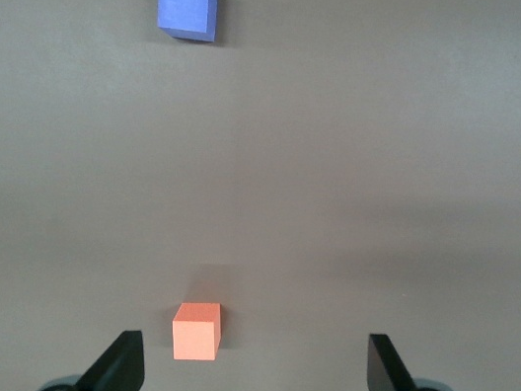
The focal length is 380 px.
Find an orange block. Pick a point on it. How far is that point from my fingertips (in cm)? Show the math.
Where the fingertips would meet: pixel (259, 341), depth ~ 16.4 cm
Orange block: pixel (197, 319), depth ~ 56.1 cm
Forward = object depth - fingertip depth = 56.1 - 16.4 = 39.7 cm
Right of the fingertips ~ -11.7 cm
Down from the fingertips ~ 11.3 cm
Straight-line distance = sqrt(forward**2 + right**2 + down**2) = sqrt(39.7**2 + (-11.7)**2 + 11.3**2) = 42.9 cm
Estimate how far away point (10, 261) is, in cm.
58.5
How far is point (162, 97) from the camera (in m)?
0.535
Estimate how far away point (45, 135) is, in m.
0.544
